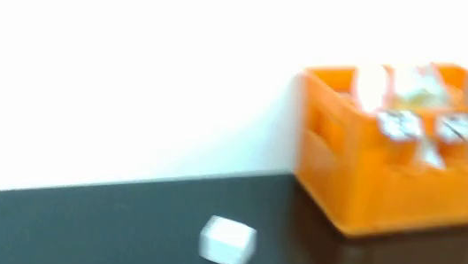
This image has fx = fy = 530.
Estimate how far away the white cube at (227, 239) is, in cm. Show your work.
Actual span ≈ 4.2 cm
Edge pixels: (220, 263), (234, 221)
Apparent span = √((234 - 220)² + (263 - 221)²) = 44 px
Depth = focal length × actual span / apparent span = 530 × 4.2 / 44 = 50.6 cm
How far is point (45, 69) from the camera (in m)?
0.54
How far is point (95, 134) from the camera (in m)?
0.59
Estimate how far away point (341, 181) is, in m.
0.55
